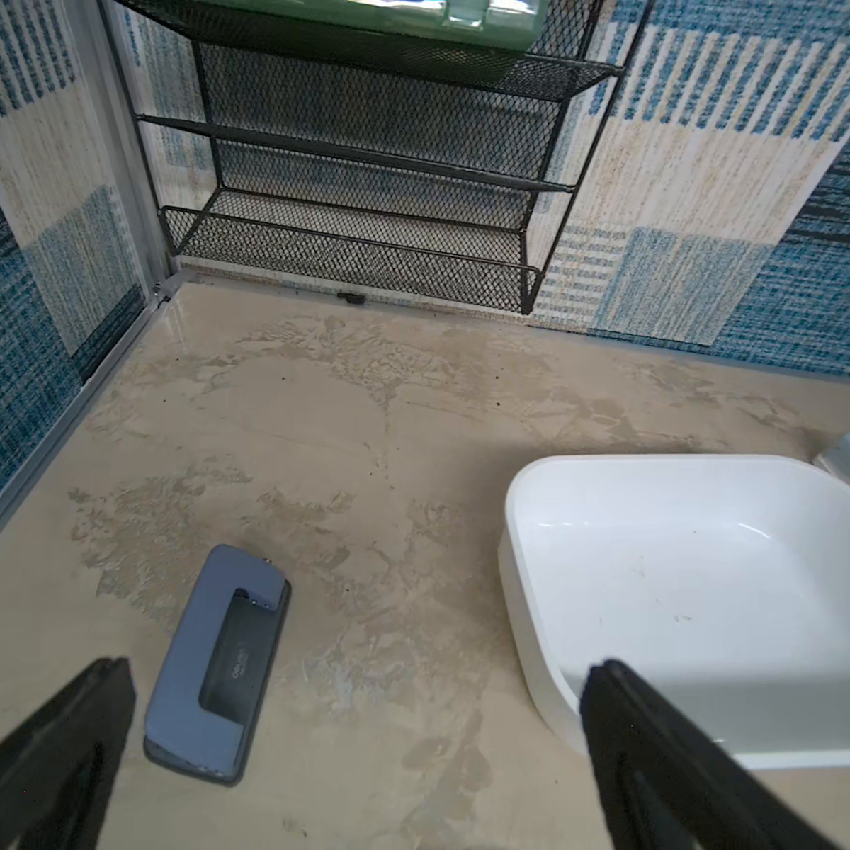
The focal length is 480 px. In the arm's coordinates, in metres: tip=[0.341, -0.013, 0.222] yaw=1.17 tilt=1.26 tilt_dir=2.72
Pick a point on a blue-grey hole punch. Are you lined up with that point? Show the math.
Blue-grey hole punch: pixel (206, 674)
Going straight down, the gripper lands at: (337, 827)
Gap right in the picture ≈ -0.070 m
Gap up in the picture ≈ 0.054 m
Picture right, in the arm's axes = (cos(yaw), sin(yaw)) = (cos(1.17), sin(1.17)) = (0.390, 0.921)
Picture up, in the arm's axes = (-sin(yaw), cos(yaw)) = (-0.921, 0.390)
Move = gap right × picture right + gap up × picture up = -0.070 × (0.390, 0.921) + 0.054 × (-0.921, 0.390) = (-0.077, -0.043) m
Goal = tip + move = (0.341, -0.013) + (-0.077, -0.043) = (0.264, -0.056) m
Length of the move = √((-0.077)² + (-0.043)²) = 0.088 m
Lined up (within 0.02 m)? 0.088 ≥ 0.02, so no
